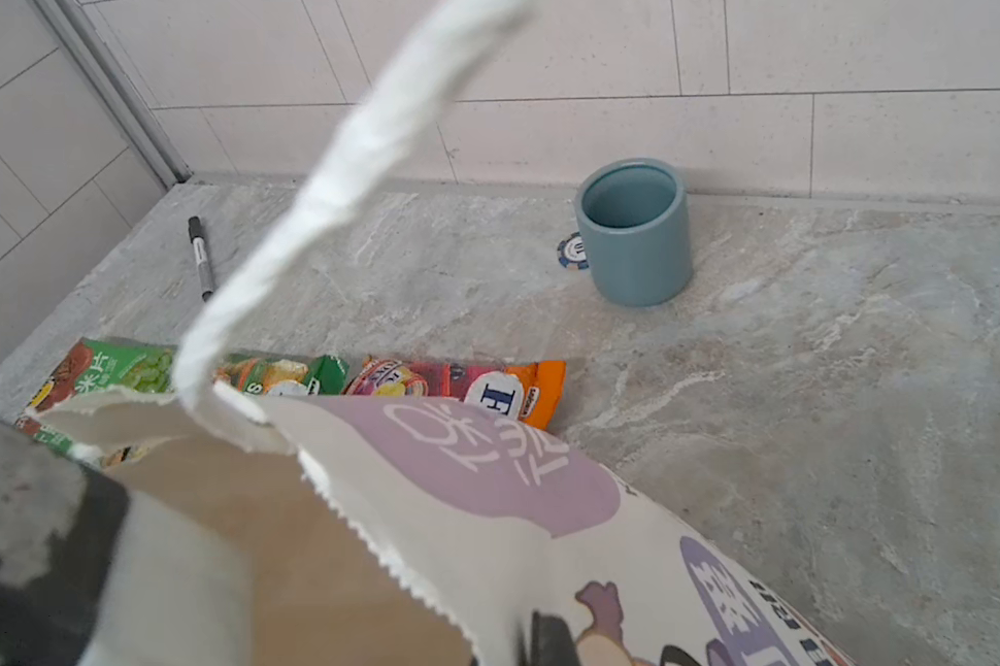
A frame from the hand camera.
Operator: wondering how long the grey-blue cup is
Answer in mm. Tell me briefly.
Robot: 100 mm, roughly.
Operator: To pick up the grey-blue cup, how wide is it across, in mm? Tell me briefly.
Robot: Close to 71 mm.
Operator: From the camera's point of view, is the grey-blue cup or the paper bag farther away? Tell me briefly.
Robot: My answer is the grey-blue cup.
